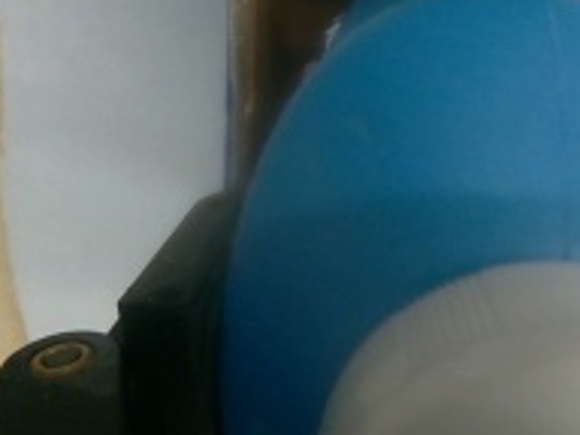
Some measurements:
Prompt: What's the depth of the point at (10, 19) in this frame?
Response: ~32.6 centimetres

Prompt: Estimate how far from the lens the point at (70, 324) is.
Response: ~37.5 centimetres

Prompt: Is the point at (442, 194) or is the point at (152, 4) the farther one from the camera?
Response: the point at (152, 4)

